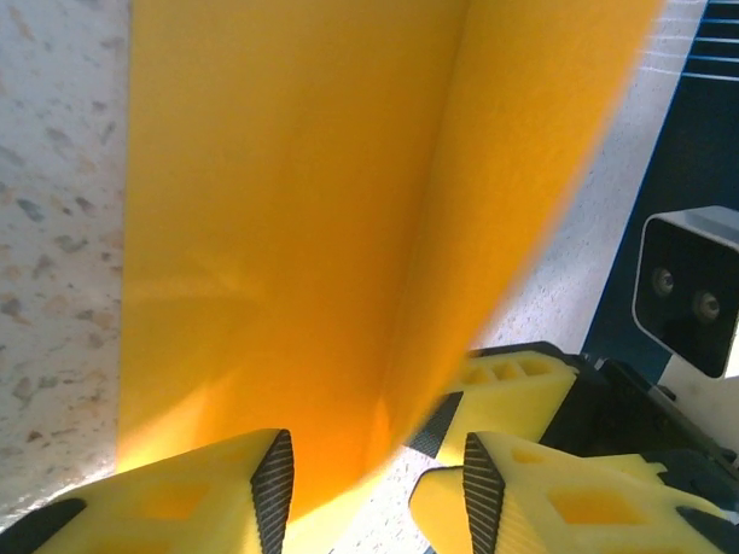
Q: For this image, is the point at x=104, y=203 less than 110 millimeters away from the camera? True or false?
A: True
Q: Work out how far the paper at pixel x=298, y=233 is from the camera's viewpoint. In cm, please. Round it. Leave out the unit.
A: 11
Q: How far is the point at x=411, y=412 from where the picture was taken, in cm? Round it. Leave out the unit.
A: 16
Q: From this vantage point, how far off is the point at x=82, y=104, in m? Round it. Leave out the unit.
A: 0.07
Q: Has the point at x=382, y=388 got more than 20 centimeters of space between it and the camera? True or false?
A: False
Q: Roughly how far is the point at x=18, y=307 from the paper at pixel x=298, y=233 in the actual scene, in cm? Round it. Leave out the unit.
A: 6
